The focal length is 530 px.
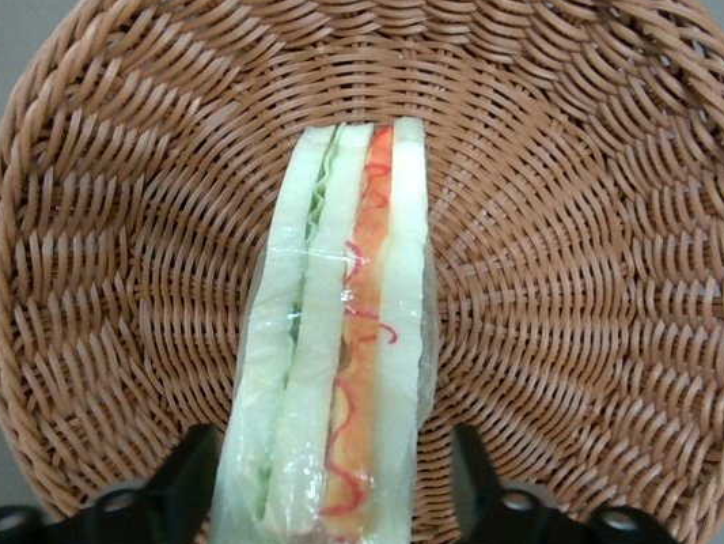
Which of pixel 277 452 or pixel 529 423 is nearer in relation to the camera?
pixel 277 452

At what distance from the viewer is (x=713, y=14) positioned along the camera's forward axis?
21.2 cm

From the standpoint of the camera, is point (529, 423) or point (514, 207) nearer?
point (514, 207)

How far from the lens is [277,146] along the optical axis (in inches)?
8.47

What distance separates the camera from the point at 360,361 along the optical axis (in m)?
0.14

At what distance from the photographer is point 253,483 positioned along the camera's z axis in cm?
12.6

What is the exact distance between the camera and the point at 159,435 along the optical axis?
238 mm

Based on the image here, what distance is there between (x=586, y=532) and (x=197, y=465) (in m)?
0.09

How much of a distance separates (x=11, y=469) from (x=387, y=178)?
0.793 ft

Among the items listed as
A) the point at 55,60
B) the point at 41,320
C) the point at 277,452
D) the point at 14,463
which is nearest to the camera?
the point at 277,452

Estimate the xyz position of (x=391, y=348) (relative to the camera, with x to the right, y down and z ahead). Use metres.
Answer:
(0.008, 0.021, 0.146)

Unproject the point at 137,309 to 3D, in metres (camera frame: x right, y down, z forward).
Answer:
(-0.099, 0.017, 0.236)

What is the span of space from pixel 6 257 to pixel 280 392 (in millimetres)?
122

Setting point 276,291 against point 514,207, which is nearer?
point 276,291

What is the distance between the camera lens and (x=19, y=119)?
0.18 meters

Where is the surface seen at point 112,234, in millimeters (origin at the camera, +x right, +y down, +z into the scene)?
(-104, -15, 221)

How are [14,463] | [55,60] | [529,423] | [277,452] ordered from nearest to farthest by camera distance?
[277,452] → [55,60] → [529,423] → [14,463]

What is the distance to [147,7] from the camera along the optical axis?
17.3cm

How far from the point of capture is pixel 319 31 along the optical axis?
204mm

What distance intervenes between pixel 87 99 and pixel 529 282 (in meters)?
0.18

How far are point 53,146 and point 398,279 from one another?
0.13 metres

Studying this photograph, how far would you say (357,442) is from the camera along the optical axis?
0.13 meters

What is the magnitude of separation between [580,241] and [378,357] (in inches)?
4.60
